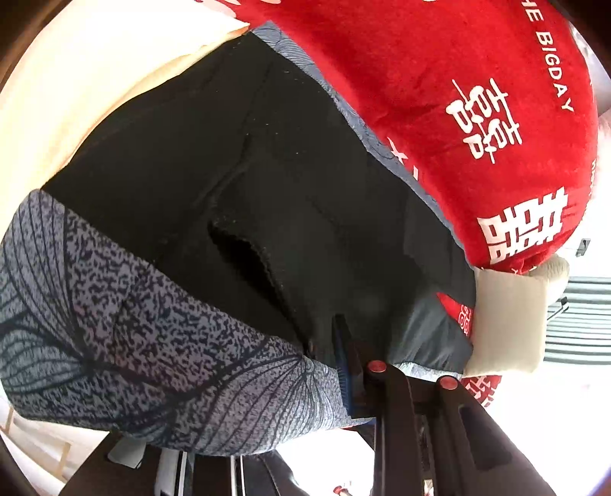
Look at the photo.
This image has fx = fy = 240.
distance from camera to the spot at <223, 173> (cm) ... 13
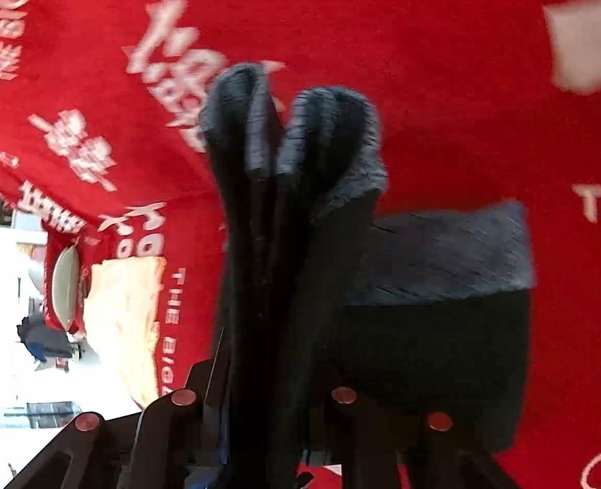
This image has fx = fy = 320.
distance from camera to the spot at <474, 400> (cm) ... 15
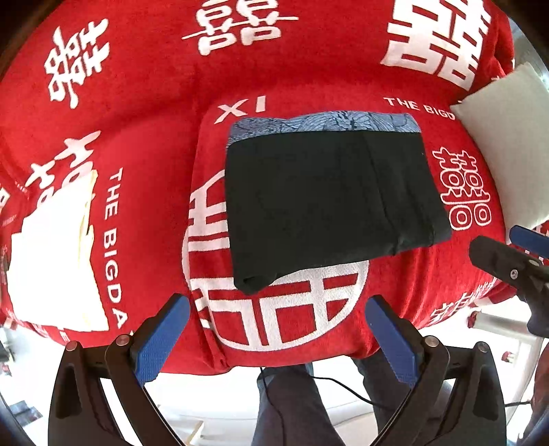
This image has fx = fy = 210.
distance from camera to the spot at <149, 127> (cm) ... 35
